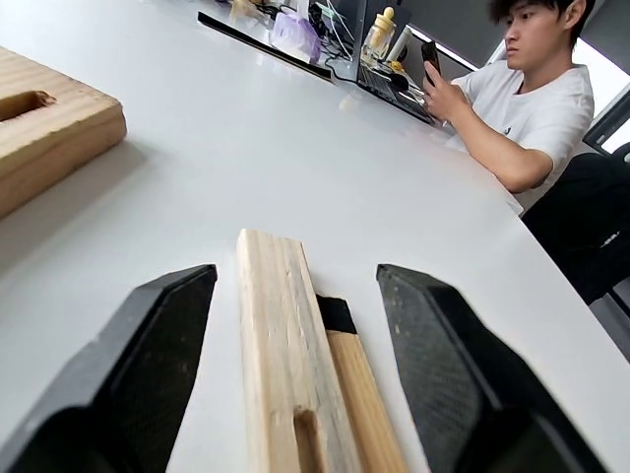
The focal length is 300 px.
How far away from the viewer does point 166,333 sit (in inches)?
2.67

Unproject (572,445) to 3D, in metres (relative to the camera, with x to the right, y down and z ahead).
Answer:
(0.040, 0.029, 0.044)

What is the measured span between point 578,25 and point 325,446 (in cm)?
102.6

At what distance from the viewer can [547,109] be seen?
0.670 m

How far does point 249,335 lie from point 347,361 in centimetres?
4.6

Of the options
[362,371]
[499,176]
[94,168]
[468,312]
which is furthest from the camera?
[499,176]

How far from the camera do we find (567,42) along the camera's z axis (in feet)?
2.232

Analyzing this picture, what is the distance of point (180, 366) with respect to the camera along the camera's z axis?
0.244 ft

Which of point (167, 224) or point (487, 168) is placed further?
point (487, 168)

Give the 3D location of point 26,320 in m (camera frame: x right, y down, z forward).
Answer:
(-0.101, 0.024, 0.106)

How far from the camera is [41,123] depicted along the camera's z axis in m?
0.140

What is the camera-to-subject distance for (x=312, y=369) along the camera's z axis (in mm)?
115

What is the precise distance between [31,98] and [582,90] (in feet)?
3.119

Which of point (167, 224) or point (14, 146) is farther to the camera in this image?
point (167, 224)

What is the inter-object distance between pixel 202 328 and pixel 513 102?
0.966 meters

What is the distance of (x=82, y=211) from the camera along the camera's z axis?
14.5cm

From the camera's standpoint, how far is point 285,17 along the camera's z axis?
57.8 centimetres
